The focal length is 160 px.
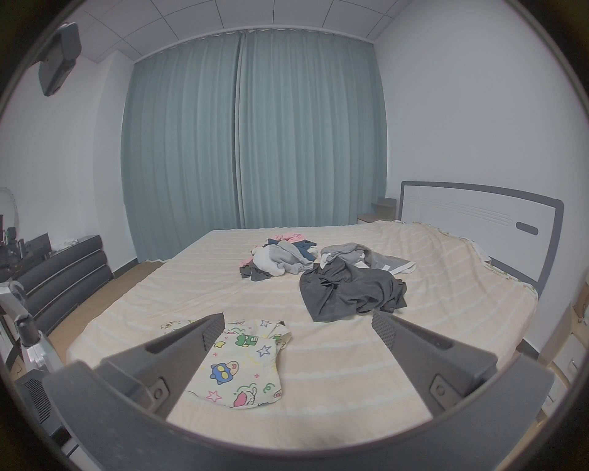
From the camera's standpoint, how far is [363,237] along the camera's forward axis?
44.01 inches

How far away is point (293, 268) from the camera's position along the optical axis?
68.0 centimetres

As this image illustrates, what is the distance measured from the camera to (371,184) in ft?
5.78

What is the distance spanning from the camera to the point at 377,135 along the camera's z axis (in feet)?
5.14

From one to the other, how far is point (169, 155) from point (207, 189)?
63.6 cm

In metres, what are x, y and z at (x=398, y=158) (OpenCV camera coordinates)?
(1.154, -0.854, 1.457)

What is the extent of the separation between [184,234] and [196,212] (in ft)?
1.08

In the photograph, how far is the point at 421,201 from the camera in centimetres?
118.9

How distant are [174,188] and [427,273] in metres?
2.29

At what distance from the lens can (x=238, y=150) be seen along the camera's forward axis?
1458 mm

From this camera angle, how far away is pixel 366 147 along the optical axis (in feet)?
5.25

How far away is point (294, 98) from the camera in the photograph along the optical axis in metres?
1.36

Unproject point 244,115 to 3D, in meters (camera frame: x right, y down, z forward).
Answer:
(-0.521, -1.240, 1.357)

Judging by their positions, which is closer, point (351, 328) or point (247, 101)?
point (351, 328)

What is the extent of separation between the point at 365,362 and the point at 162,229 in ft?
7.53

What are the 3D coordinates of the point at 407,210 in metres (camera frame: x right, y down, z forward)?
(1.152, -0.255, 1.398)

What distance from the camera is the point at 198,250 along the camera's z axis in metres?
0.98

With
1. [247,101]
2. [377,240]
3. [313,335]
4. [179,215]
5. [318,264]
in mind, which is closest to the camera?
[313,335]

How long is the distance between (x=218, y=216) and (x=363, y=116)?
203.3 centimetres

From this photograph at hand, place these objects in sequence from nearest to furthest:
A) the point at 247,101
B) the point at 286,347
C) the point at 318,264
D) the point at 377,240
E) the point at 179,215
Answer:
the point at 286,347 → the point at 318,264 → the point at 377,240 → the point at 247,101 → the point at 179,215

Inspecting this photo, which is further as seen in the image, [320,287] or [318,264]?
[318,264]

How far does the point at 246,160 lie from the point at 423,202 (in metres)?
1.75

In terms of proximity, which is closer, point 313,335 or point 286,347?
point 286,347
